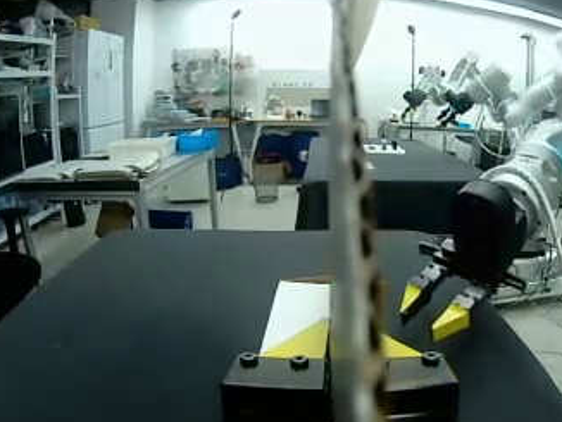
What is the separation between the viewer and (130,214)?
6.732 ft

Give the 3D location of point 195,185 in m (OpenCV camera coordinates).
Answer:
(-0.927, -0.270, 3.853)

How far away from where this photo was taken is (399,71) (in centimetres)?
428.9

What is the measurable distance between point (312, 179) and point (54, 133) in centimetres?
288.2

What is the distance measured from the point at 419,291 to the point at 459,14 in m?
5.090

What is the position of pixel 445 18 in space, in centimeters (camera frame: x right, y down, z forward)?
(214.0, -262.2, 402.6)

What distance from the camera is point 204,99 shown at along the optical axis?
466.0 centimetres

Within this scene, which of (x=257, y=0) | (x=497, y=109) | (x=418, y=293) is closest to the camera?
(x=418, y=293)

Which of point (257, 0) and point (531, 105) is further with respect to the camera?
point (257, 0)

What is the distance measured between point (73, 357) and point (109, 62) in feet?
13.392

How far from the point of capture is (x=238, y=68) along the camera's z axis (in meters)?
4.506

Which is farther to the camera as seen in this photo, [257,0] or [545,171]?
[257,0]

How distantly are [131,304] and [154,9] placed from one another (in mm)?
5022

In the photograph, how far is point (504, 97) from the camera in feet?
3.865

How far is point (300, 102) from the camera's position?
4.550 meters

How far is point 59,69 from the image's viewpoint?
3107mm

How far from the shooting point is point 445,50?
13.604 feet
